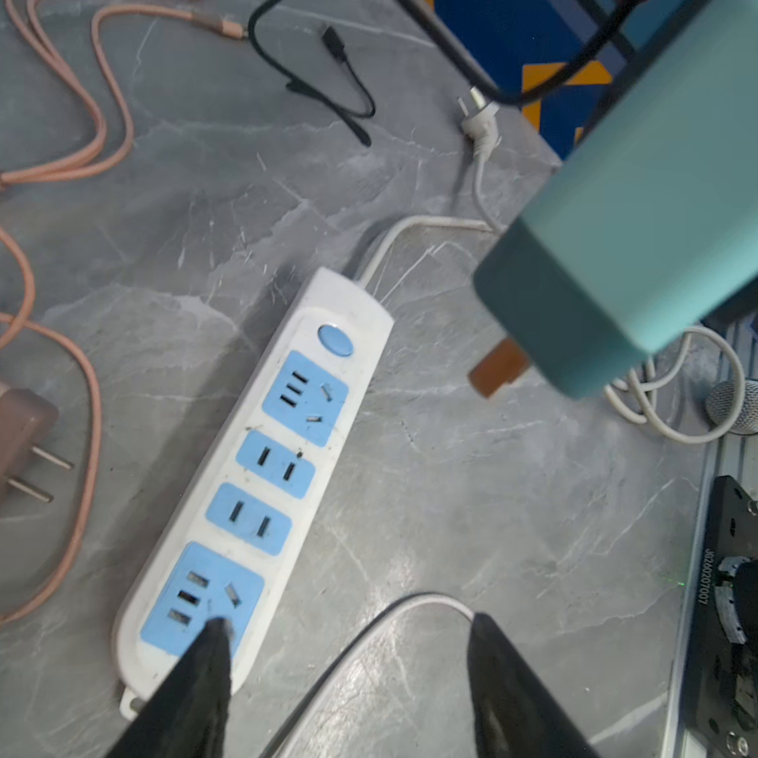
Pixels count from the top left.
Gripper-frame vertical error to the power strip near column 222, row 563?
down by 4.9 cm
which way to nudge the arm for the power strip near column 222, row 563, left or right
left
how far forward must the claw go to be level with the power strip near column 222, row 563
around 6.4 cm
